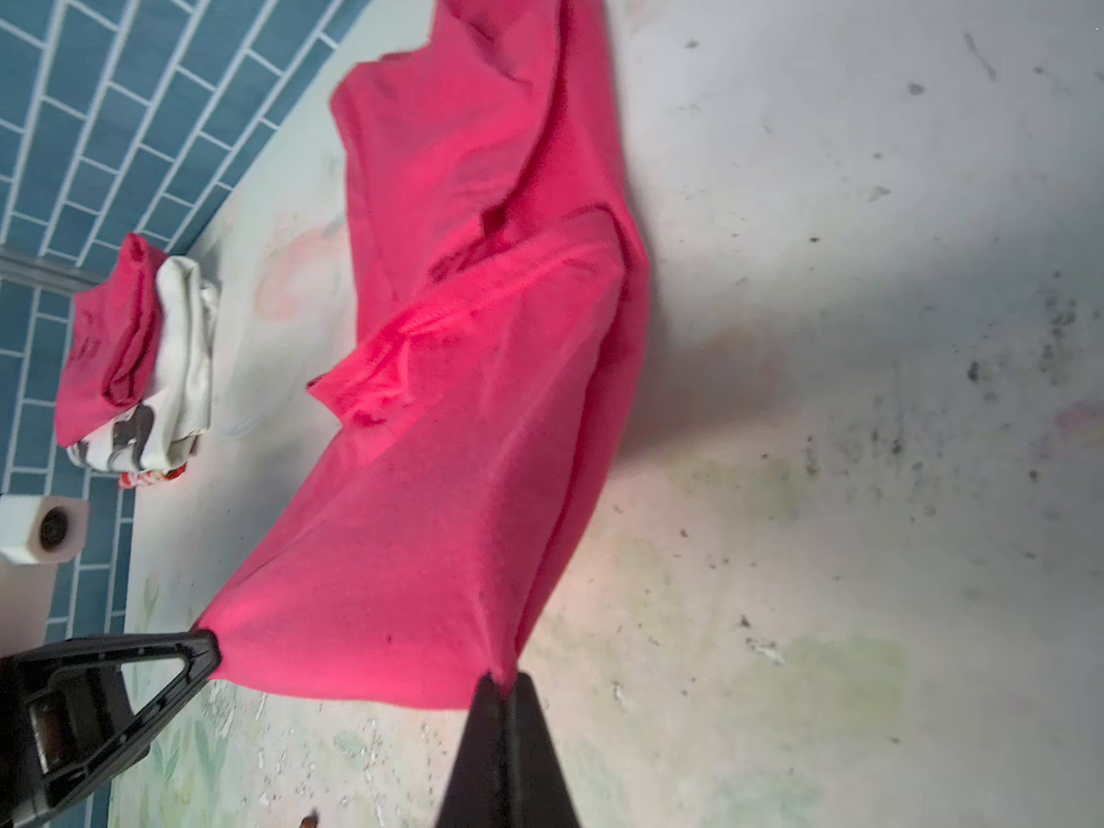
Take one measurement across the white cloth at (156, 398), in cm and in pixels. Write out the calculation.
True span ≈ 22.2 cm
Edges: (120, 472), (214, 286)
Span in the image = sqrt((214 - 120)^2 + (472 - 286)^2) = 208 px
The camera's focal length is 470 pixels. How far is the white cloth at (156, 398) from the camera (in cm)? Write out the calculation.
Depth = focal length * true span / span in the image = 470 * 22.2 / 208 = 50.2 cm
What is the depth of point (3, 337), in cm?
66.3
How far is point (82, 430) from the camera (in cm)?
55.2
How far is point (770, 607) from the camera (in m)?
0.161
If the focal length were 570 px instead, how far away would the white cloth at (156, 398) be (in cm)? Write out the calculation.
Depth = focal length * true span / span in the image = 570 * 22.2 / 208 = 60.8 cm
